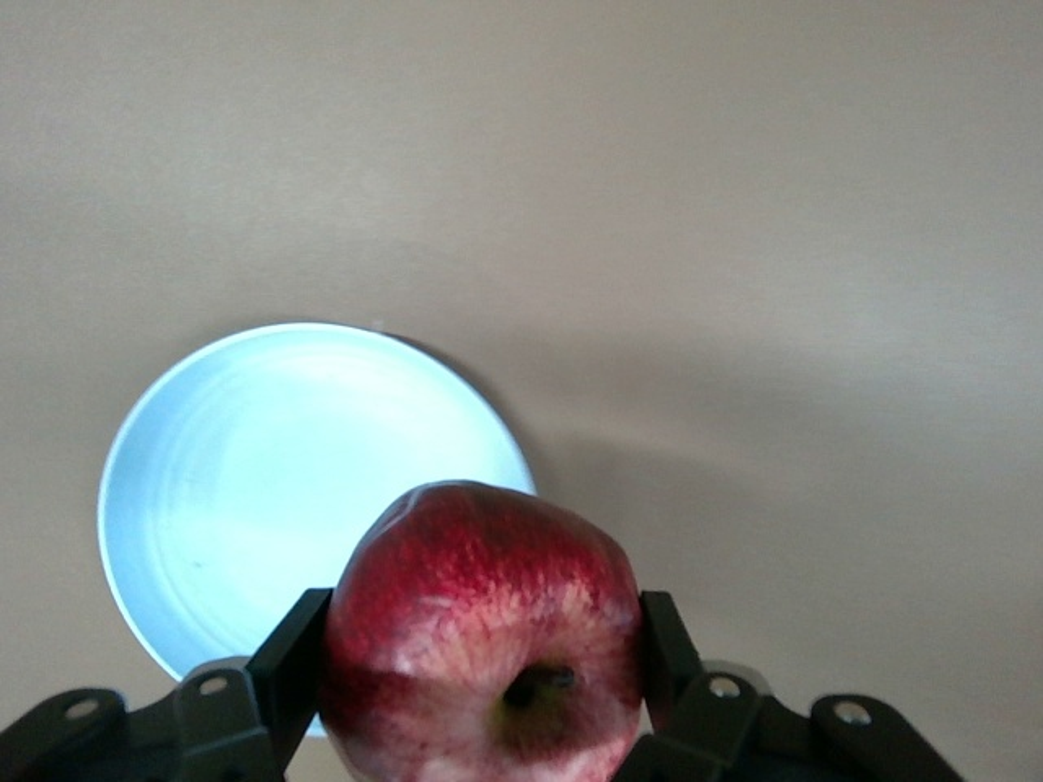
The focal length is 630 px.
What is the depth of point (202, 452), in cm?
28.9
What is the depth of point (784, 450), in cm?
31.2
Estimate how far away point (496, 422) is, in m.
0.281
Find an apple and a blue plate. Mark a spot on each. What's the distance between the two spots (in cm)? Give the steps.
Apple: pixel (483, 636), depth ≈ 11.6 cm
Blue plate: pixel (263, 455), depth ≈ 29.5 cm
Offset across the image ≈ 11.7 cm
Depth offset = 29.5 - 11.6 = 17.9 cm
Straight-line distance = sqrt(offset across the image^2 + depth offset^2) = sqrt(11.7^2 + 17.9^2) = 21.4 cm
